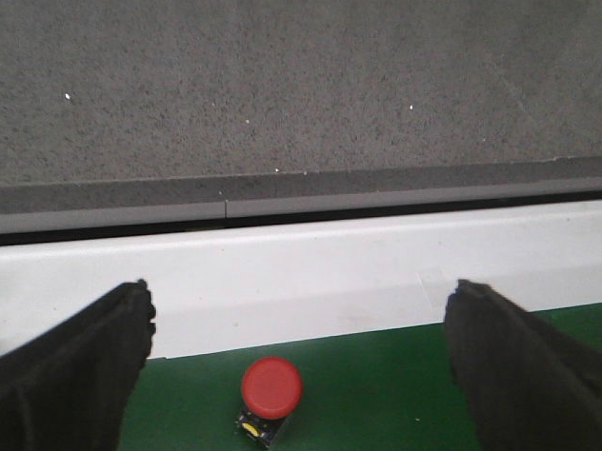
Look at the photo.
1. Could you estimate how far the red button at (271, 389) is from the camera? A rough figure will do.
about 30 centimeters
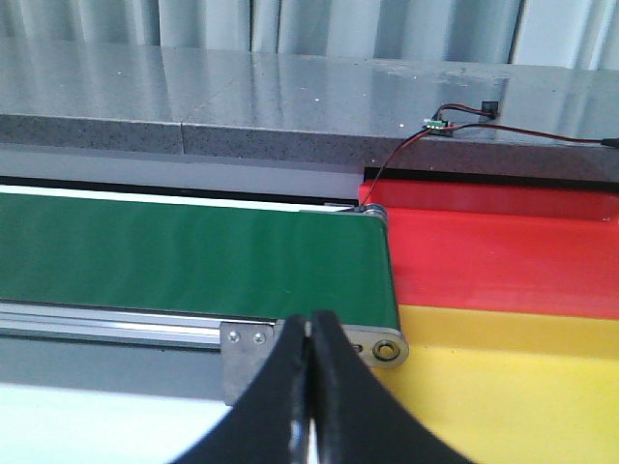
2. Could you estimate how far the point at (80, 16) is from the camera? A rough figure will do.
about 119 centimeters
